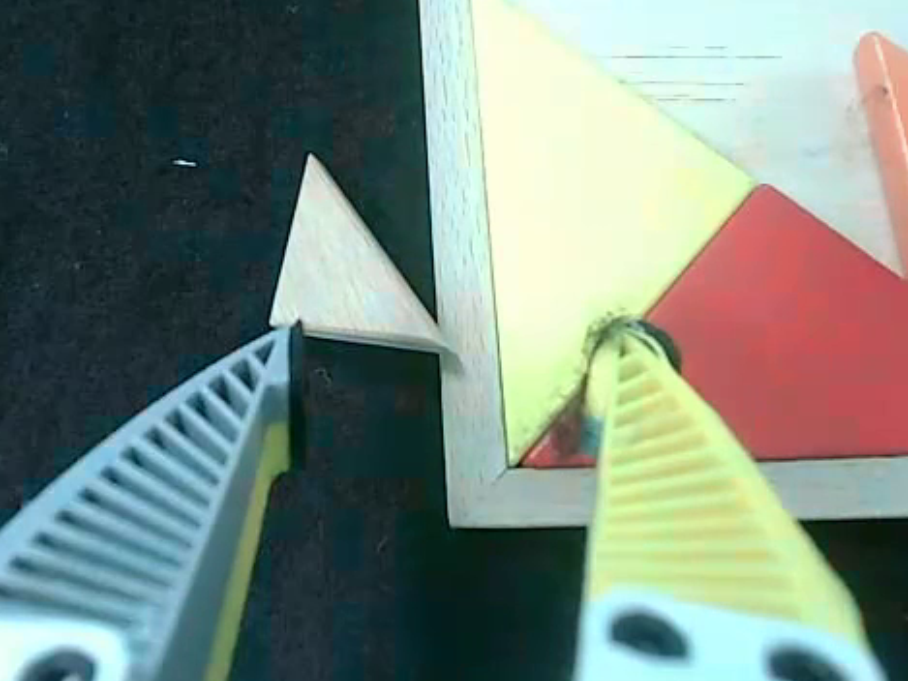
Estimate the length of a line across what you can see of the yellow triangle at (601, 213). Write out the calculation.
Actual size ~ 4.5 cm
Edge pixels: (488, 223), (739, 203)
Size in pixels = sqrt((739 - 488)**2 + (223 - 203)**2) = 252 px
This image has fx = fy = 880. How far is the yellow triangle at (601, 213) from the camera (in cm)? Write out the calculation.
Distance from the camera = focal length * actual size / size in pixels = 880 * 4.5 / 252 = 15.7 cm
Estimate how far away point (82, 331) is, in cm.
16.8
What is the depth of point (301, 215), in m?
0.165
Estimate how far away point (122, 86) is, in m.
0.186
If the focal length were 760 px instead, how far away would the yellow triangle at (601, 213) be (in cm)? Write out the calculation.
Distance from the camera = focal length * actual size / size in pixels = 760 * 4.5 / 252 = 13.6 cm
